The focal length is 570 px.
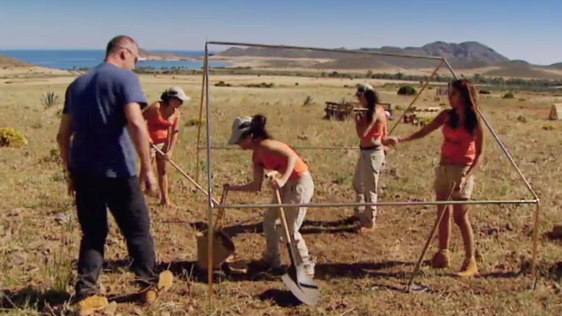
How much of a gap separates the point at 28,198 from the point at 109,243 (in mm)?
2112

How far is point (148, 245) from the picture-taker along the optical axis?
4051mm

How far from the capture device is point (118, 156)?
3.76 m

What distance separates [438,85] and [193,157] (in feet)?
162

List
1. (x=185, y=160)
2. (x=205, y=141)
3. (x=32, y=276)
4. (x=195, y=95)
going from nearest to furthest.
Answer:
(x=32, y=276) → (x=185, y=160) → (x=205, y=141) → (x=195, y=95)

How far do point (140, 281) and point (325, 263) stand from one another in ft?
5.98

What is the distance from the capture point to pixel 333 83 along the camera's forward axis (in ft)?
214

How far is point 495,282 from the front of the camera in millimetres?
4817

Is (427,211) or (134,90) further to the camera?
(427,211)

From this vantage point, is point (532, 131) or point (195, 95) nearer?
point (532, 131)

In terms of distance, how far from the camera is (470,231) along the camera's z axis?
16.1ft

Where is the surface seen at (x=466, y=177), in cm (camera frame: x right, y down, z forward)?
(149, 15, 463)

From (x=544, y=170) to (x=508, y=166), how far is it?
0.62m

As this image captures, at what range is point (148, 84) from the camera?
149ft

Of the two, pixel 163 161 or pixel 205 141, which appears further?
pixel 205 141

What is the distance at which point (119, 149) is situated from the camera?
12.4 ft

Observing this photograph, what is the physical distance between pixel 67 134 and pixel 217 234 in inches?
60.0

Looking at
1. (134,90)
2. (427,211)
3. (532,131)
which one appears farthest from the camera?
(532,131)

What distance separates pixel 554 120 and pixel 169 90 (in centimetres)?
1979

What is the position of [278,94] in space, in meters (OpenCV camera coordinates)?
(-0.15, -3.95, 35.76)

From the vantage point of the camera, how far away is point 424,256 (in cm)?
555

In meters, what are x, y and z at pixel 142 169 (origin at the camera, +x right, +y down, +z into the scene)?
(-0.92, 0.07, 3.78)

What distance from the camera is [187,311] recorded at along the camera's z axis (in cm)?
406
